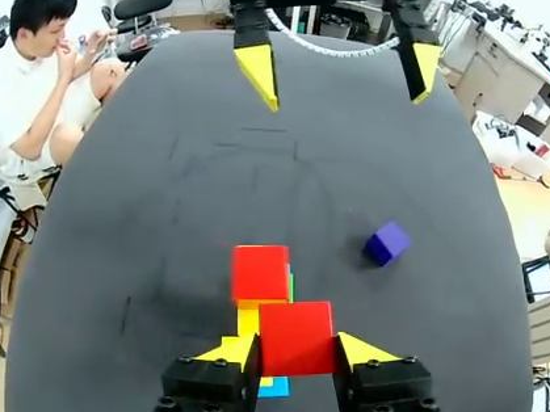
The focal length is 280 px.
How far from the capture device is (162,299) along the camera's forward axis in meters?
0.247

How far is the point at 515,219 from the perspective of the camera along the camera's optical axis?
126.5cm

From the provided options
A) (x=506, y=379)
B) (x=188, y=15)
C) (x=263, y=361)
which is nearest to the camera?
(x=263, y=361)

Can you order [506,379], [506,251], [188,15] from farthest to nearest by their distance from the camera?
[188,15] → [506,251] → [506,379]

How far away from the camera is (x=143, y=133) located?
370 mm

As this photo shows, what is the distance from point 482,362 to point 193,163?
430 mm

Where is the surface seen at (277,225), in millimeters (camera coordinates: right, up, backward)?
(3, -20, -297)

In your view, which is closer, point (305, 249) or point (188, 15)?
point (305, 249)

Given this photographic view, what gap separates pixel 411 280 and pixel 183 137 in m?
0.344

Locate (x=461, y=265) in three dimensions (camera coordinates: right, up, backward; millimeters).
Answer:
(227, -69, -277)

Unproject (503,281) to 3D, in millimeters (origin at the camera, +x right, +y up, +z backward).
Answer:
(303, -94, -264)

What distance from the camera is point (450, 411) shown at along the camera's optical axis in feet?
0.603

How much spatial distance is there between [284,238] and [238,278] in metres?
0.146

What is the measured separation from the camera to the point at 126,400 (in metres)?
0.187

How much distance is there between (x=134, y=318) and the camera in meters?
0.234

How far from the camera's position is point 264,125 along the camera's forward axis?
0.381 m

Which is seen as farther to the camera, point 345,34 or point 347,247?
point 345,34

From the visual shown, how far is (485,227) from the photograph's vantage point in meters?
0.308

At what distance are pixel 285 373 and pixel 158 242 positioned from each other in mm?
229

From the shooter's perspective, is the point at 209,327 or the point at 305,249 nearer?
the point at 209,327

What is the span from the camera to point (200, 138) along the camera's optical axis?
36.5cm

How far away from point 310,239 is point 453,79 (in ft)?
8.999

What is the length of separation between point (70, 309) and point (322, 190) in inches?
12.88
